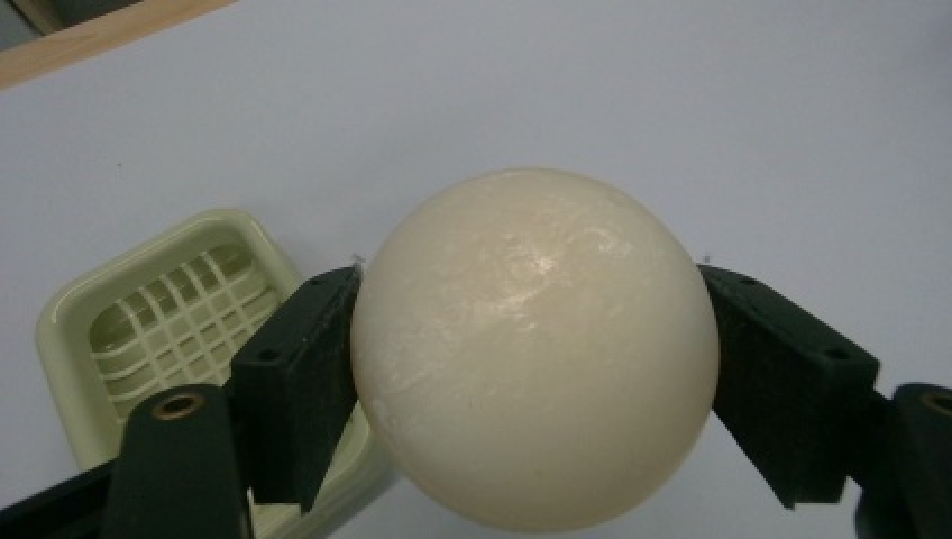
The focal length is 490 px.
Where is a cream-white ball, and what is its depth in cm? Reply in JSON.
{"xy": [533, 333], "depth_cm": 7.2}
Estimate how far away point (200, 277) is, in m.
0.20
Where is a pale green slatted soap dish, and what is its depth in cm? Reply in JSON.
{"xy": [144, 331], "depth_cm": 18.6}
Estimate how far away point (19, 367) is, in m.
0.20
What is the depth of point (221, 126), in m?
0.26
